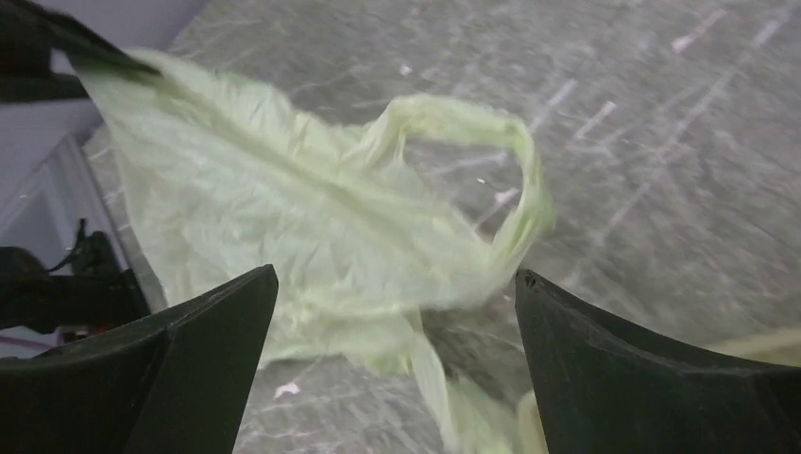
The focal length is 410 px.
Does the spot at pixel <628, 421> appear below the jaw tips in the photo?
yes

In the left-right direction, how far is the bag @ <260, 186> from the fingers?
left: 9.2 cm

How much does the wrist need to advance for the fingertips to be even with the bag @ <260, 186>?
approx. 11.0 cm

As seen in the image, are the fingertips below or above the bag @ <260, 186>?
below

